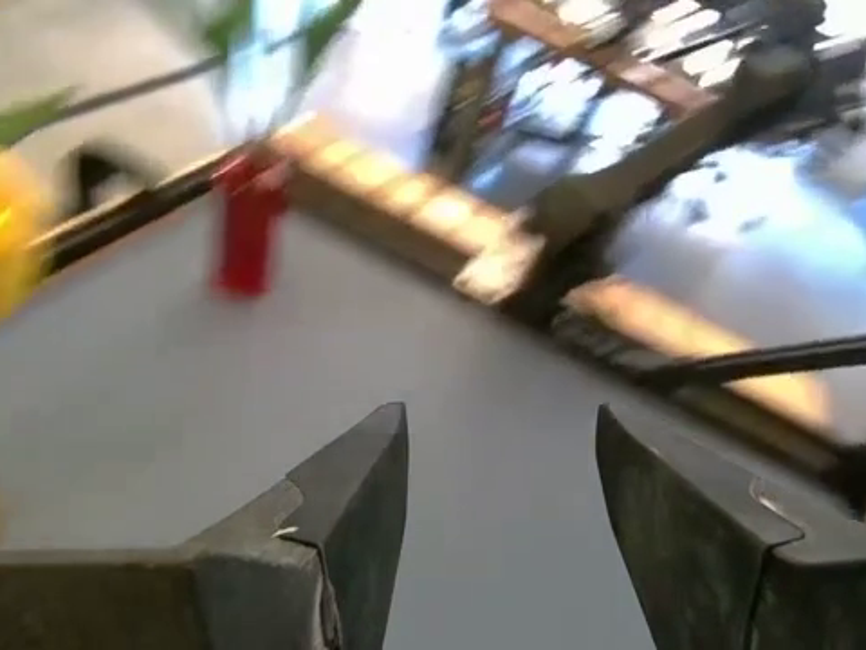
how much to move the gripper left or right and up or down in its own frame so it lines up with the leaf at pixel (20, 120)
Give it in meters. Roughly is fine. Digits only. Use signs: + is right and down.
-0.17, -0.06

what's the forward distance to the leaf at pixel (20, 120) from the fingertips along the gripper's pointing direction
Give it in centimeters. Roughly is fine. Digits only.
14

